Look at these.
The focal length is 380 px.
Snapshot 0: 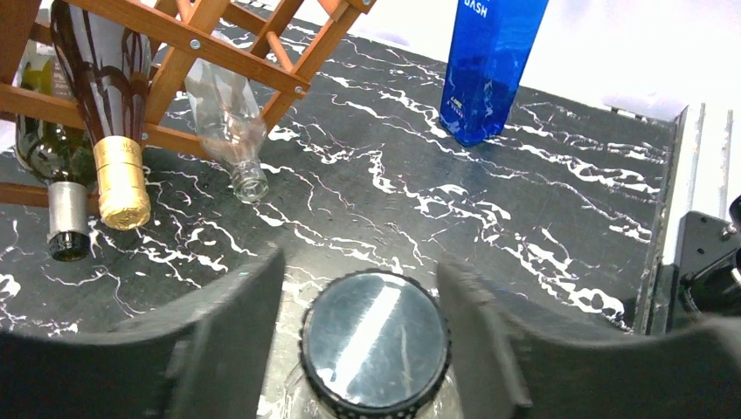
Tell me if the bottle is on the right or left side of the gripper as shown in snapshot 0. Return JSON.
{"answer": "right"}
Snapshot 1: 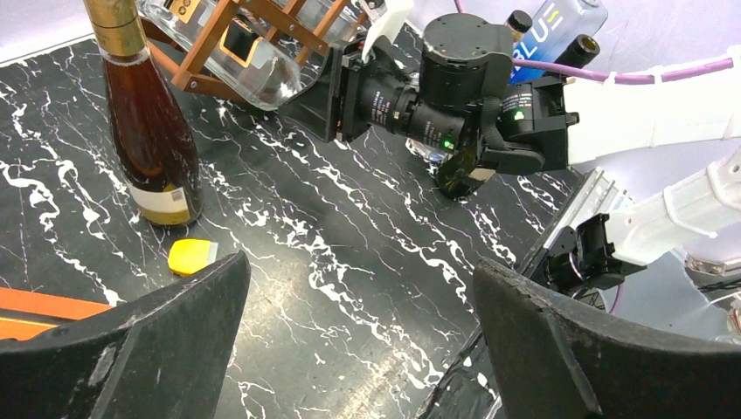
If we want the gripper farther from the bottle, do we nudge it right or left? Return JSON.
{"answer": "right"}
